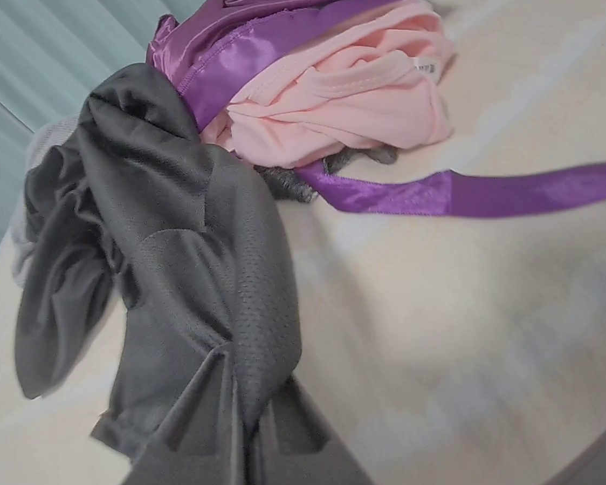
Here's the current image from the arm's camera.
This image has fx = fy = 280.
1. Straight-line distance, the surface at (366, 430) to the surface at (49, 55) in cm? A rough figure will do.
161 cm.
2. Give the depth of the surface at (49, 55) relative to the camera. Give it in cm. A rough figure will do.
76 cm.
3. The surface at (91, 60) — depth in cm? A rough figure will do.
87 cm.
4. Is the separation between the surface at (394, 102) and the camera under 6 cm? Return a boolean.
False
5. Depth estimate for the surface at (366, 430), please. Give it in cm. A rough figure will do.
9 cm.
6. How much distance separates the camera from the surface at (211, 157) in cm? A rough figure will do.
14 cm.
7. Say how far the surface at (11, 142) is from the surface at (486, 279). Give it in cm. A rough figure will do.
192 cm.
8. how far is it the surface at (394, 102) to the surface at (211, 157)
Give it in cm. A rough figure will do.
10 cm.
